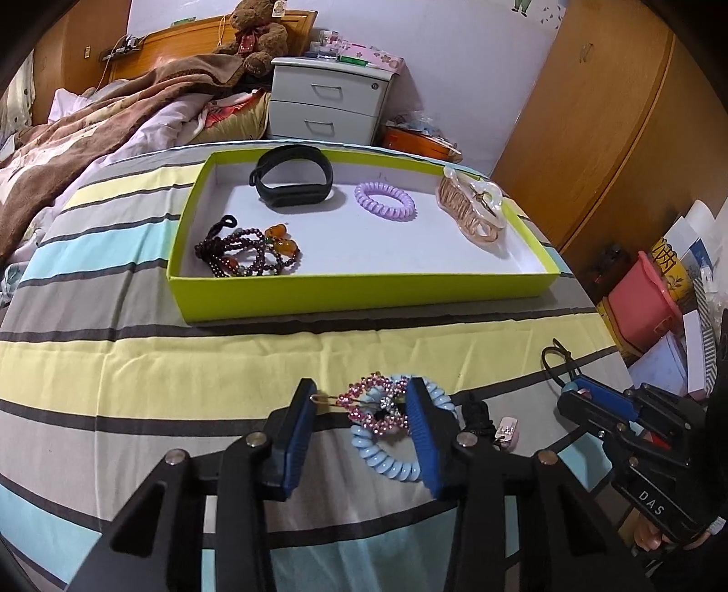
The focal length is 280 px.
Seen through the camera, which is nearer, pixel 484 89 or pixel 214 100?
pixel 214 100

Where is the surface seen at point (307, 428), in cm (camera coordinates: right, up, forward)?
(-1.9, -4.3, 9.7)

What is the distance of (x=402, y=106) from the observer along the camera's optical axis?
103.9cm

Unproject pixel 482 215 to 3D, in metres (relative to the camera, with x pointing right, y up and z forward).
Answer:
(0.102, 0.081, 0.207)

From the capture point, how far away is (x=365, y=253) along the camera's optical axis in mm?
188

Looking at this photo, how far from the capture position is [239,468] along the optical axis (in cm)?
6.3

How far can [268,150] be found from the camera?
19.7 cm

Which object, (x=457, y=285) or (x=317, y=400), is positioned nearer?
(x=317, y=400)

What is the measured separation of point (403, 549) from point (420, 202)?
269 mm

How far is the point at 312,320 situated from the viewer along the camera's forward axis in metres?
0.149

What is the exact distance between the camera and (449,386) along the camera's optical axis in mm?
145

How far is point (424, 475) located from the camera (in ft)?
0.253

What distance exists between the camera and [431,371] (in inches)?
5.82

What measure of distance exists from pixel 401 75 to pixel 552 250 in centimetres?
119.4

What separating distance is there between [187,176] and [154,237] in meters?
0.093

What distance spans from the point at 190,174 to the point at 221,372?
0.210 meters

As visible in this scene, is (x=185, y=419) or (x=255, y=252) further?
(x=255, y=252)

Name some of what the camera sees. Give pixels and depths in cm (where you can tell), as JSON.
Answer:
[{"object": "light blue spiral hair tie", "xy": [391, 459]}, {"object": "dark beaded bracelet", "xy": [247, 255]}, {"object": "black wristband", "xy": [293, 182]}, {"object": "pink rhinestone hair clip", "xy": [377, 405], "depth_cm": 12.5}, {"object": "striped bedspread", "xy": [136, 363], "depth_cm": 10.7}, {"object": "purple spiral hair tie", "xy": [386, 206]}]
